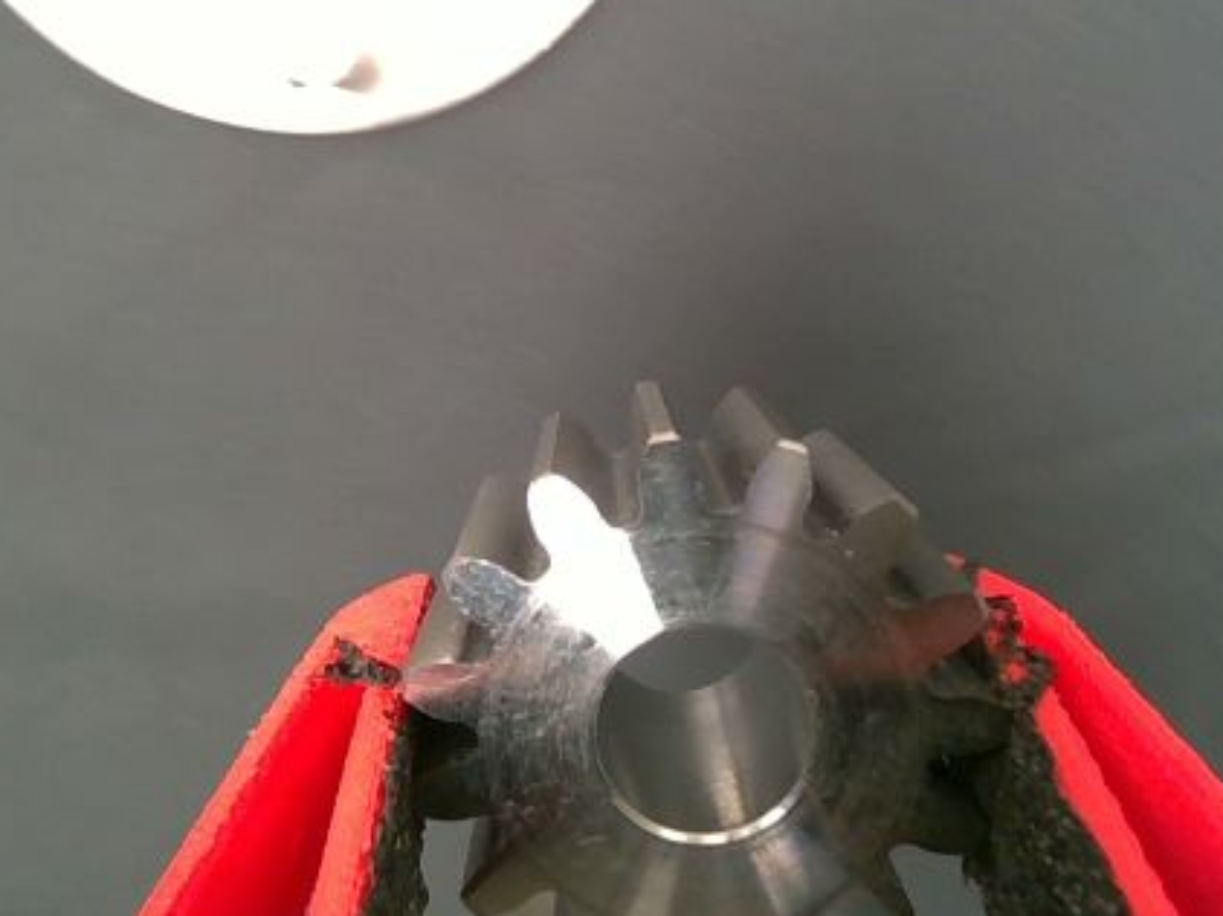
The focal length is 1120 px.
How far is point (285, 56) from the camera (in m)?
0.199
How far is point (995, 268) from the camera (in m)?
0.204
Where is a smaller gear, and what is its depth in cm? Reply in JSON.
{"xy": [702, 688], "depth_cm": 8.8}
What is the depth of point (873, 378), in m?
0.212
